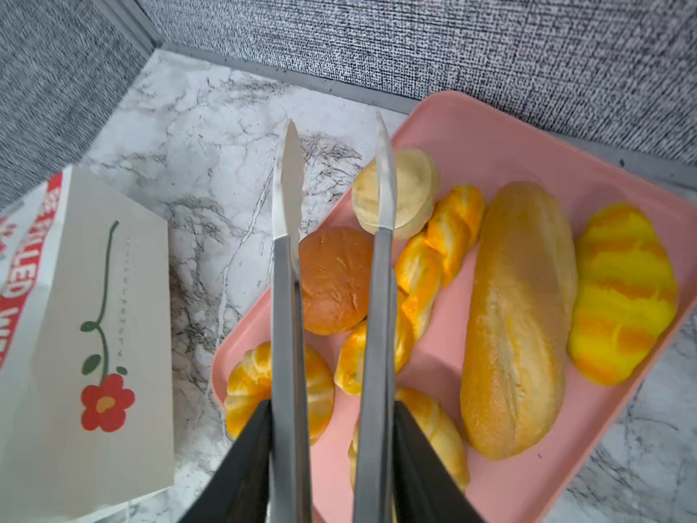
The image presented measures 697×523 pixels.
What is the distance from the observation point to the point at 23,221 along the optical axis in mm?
247

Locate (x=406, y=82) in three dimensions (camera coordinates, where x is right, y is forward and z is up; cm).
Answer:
(6.8, 34.5, 19.9)

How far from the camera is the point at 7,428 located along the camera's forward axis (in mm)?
169

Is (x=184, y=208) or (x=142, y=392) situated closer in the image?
(x=142, y=392)

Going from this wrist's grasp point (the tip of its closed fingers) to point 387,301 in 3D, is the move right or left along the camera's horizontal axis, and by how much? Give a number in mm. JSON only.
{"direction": "right", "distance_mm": 18}

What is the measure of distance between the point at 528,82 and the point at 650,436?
0.283 metres

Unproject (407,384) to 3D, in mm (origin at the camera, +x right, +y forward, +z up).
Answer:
(49, 254, -97)

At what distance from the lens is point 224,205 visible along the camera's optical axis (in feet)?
1.169

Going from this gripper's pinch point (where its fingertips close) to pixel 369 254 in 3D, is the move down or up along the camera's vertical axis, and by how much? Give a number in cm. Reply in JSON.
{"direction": "up", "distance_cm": 5.3}

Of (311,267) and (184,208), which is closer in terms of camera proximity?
(311,267)

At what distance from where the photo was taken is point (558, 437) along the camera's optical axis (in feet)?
0.741

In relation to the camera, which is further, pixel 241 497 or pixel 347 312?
pixel 347 312

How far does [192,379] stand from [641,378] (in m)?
0.381

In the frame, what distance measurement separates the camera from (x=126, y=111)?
0.449m

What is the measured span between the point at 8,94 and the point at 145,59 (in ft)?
0.715

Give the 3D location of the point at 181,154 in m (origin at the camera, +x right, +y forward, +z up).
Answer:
(-0.236, 0.397, 0.142)

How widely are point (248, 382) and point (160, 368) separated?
97 mm

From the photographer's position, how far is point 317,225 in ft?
1.051

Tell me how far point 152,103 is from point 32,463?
0.456 meters

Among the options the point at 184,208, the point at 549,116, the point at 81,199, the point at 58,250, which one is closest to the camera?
the point at 58,250

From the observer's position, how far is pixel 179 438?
0.294 meters

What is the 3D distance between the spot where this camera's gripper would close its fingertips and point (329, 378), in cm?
16.8

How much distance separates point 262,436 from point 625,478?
0.272 m

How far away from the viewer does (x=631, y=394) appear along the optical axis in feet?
0.708

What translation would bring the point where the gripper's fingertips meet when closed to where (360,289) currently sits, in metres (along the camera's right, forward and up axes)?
(0.015, 0.150, 0.026)

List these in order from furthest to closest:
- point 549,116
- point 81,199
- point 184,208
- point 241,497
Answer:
point 184,208, point 549,116, point 81,199, point 241,497

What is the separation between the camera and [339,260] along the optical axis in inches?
9.77
